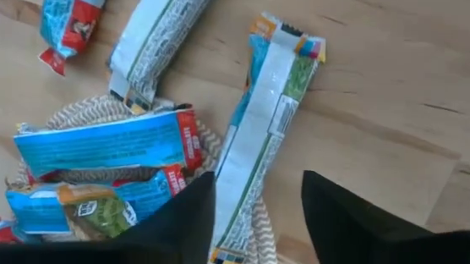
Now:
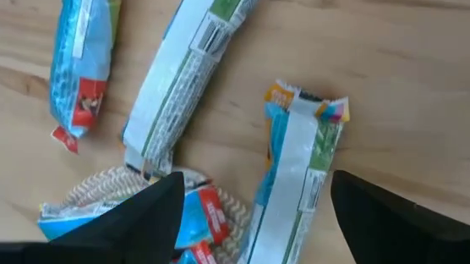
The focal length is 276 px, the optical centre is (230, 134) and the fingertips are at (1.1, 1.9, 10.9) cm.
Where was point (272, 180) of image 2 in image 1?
[247, 101]
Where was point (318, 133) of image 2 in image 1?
[294, 65]
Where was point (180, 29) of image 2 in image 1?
out of view
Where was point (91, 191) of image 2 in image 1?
[72, 118]
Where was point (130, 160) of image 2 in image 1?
[115, 87]
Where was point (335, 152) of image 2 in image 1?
[308, 87]
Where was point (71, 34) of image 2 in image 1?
out of view
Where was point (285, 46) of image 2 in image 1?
out of view
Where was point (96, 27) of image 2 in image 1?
out of view
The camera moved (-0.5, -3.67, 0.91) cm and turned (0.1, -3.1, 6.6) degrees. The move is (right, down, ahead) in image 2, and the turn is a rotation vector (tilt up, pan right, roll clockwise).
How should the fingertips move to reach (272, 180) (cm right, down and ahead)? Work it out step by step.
Same point in image 1: (247, 101)
Lens distortion: small
With the camera's turn undone = (247, 101) rotated by (-0.1, 3.1, -6.6) degrees = (258, 99)
Parallax in y = 99 - 180 = -81 px
Pixels from centre = 99 - 134 = -35 px
Depth = (focal length * move down - pixels from centre * move ahead) / parallax = (276 * (-3.67) - (-35) * 0.91) / (-81) = (-1012.92 - (-31.85)) / (-81) = -981.07 / (-81) = 12.1 cm
Right of the camera = (x - centre x) * depth / focal length = (272 - 230) * 12.1 / 276 = 1.8 cm
Down from the camera = (y - centre y) * depth / focal length = (180 - 134) * 12.1 / 276 = 2.0 cm
From the fingertips = (right, down, depth) - fingertips = (1.8, 2.0, 12.1) - (1.1, 1.9, 10.9) = (0.7, 0.1, 1.2) cm
Is that point where the fingertips would close? maybe
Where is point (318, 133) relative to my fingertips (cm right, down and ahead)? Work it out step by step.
Same point in image 1: (294, 65)
Lens distortion: small
With the camera's turn undone = (294, 65) rotated by (-0.1, 3.1, -6.6) degrees = (301, 57)
Parallax in y = 57 - 133 = -76 px
Pixels from centre = 57 - 134 = -77 px
Depth = (focal length * move down - pixels from centre * move ahead) / parallax = (276 * (-3.67) - (-77) * 0.91) / (-76) = (-1012.92 - (-70.07)) / (-76) = -942.85 / (-76) = 12.4 cm
Right of the camera = (x - centre x) * depth / focal length = (318 - 230) * 12.4 / 276 = 4.0 cm
Down from the camera = (y - centre y) * depth / focal length = (133 - 134) * 12.4 / 276 = 0.0 cm
From the fingertips = (right, down, depth) - fingertips = (4.0, 0.0, 12.4) - (1.1, 1.9, 10.9) = (2.9, -1.9, 1.5) cm
Is that point where the fingertips would close? no
